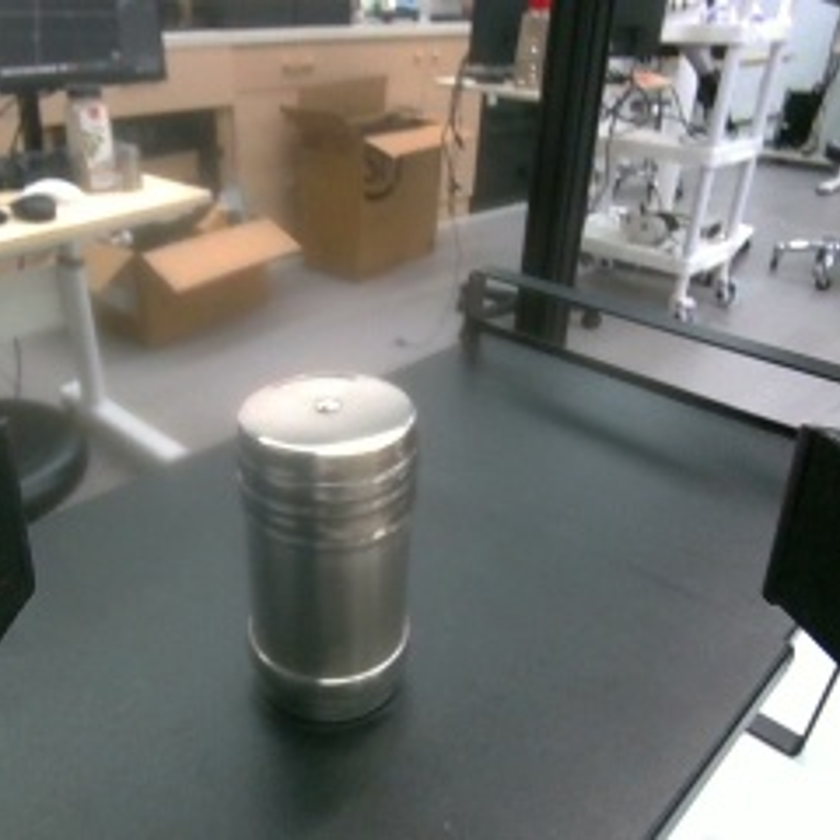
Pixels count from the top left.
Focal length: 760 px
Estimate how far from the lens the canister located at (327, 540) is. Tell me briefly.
The canister located at (327, 540) is at a depth of 16.2 centimetres.
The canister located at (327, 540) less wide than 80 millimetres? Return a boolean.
true
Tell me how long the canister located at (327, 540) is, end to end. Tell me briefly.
The estimated length of the canister located at (327, 540) is 8.6 centimetres.
